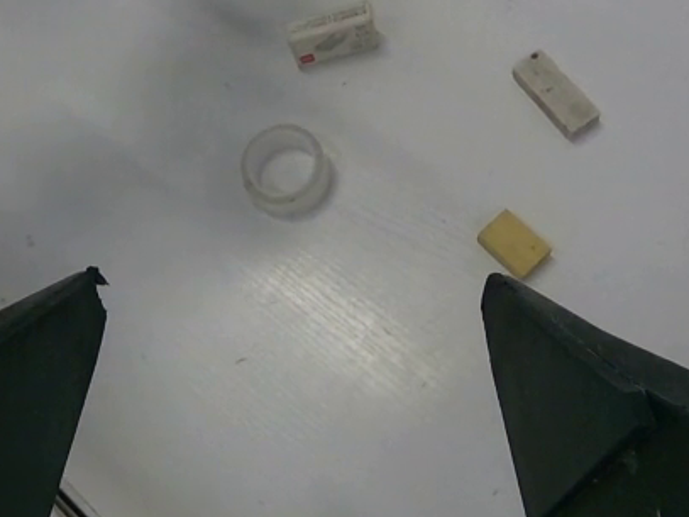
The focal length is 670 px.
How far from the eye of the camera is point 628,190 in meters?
0.359

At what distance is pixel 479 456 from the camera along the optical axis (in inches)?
13.10

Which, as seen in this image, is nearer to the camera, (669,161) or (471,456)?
(471,456)

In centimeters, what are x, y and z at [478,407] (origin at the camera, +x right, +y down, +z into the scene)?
(6.6, 7.3, 34.0)

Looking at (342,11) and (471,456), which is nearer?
(471,456)

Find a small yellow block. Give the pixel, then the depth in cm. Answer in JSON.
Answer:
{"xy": [513, 243], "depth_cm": 34.9}

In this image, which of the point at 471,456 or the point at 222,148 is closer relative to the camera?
the point at 471,456

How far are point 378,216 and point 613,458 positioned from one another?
0.296 metres

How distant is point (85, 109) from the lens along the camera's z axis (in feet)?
1.434

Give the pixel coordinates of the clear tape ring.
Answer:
(286,168)

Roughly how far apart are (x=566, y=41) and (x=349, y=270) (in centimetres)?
18.9

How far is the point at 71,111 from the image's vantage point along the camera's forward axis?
43.9 centimetres

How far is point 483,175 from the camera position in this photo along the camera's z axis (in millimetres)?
375

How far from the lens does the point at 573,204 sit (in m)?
0.362

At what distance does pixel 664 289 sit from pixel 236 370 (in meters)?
0.226

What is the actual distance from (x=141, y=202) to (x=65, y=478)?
6.41 inches

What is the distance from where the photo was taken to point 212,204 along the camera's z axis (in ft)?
1.308

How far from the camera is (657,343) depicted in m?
0.334

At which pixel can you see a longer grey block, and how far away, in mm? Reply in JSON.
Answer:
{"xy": [556, 94], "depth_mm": 372}

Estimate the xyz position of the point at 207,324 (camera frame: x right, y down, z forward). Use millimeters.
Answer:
(-78, 37, 376)
